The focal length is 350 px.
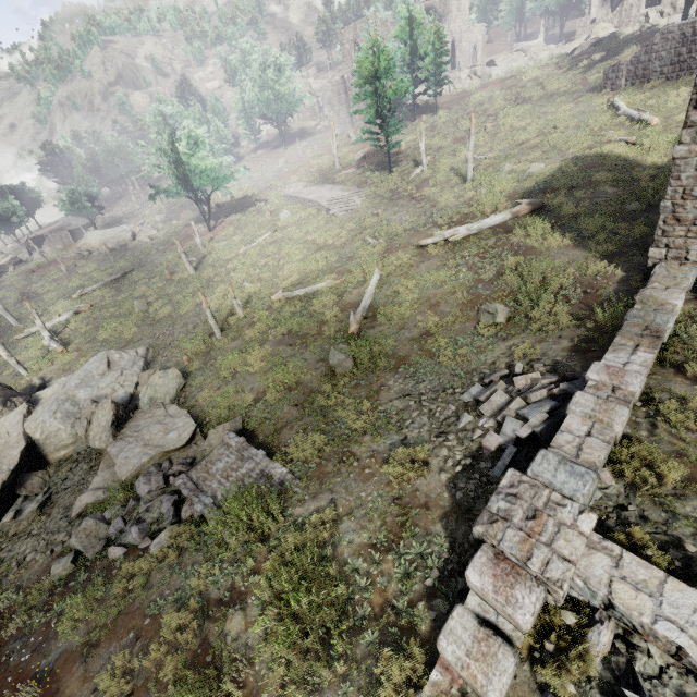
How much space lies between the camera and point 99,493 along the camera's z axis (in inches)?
425

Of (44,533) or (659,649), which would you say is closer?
(659,649)

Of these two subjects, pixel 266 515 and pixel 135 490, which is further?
pixel 135 490

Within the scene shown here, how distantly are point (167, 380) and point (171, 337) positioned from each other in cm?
617

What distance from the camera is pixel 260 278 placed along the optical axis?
22422mm

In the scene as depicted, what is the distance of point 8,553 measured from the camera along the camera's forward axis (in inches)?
405

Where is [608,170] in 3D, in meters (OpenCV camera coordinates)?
(11.91, -8.17, 15.98)

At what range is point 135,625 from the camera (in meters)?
7.00

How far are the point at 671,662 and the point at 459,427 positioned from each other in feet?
15.1

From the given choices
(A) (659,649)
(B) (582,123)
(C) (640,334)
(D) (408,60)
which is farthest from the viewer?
(D) (408,60)

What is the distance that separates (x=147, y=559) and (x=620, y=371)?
11205 millimetres

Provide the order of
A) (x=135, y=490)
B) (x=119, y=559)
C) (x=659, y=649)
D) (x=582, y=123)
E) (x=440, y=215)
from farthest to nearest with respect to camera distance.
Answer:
(x=582, y=123) > (x=440, y=215) > (x=135, y=490) > (x=119, y=559) > (x=659, y=649)

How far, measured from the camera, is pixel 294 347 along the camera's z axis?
543 inches

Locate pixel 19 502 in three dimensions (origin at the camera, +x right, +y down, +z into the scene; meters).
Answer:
(-11.09, 5.19, 11.73)

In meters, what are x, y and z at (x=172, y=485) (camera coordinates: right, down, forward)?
(-5.03, 3.91, 9.96)

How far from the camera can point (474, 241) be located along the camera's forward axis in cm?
1536

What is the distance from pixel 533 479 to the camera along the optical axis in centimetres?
566

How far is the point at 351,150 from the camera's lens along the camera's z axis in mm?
43375

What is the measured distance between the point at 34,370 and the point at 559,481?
28750 mm

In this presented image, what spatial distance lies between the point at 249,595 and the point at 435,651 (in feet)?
11.7

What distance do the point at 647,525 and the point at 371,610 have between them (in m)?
4.49

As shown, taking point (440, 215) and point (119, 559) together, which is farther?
point (440, 215)

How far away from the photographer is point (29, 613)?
818 centimetres
